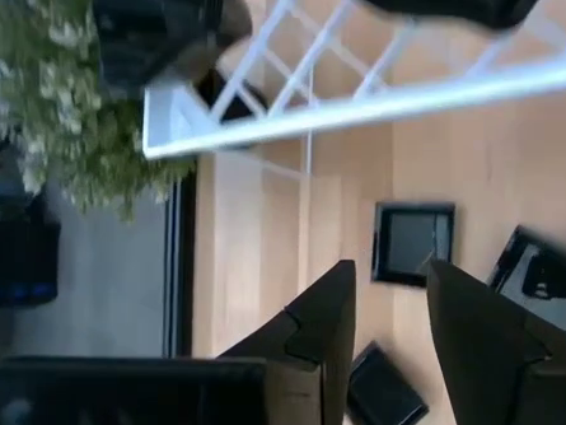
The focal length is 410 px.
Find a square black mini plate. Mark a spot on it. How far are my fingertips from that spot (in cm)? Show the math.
Where the fingertips would meet: at (382, 282), depth ≈ 11.0 cm
Square black mini plate: at (412, 224), depth ≈ 30.7 cm
Ahead = object depth − fingertip depth = 30.7 − 11.0 = 19.7 cm
Right of the fingertips ≈ 4.1 cm
Down from the fingertips ≈ -0.8 cm
Total distance = √(ahead² + right² + down²) = √(19.7² + 4.1² + (-0.8)²) = 20.1 cm
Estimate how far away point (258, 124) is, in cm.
20.3
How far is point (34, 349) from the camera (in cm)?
247.5
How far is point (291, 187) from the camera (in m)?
0.379
